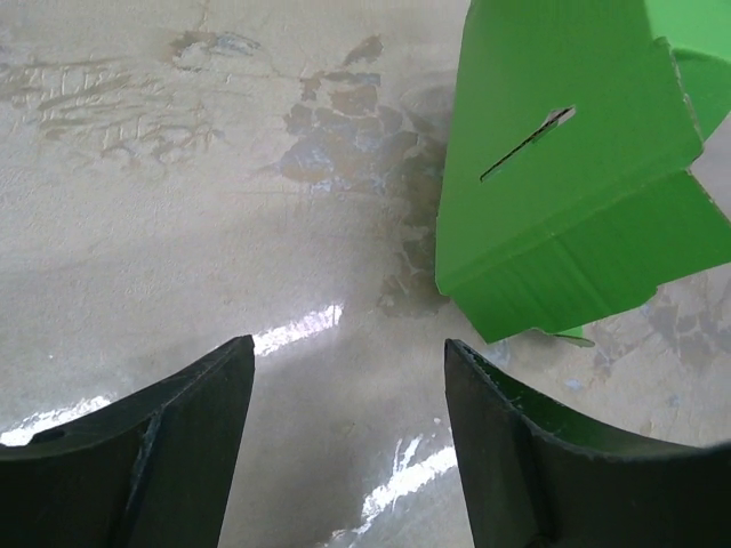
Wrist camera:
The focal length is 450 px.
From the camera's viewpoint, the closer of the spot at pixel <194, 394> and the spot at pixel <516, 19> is the spot at pixel <194, 394>.
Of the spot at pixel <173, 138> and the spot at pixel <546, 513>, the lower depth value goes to the spot at pixel <546, 513>.
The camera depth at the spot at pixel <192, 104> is 0.22 m.
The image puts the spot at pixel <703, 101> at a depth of 0.10 m.
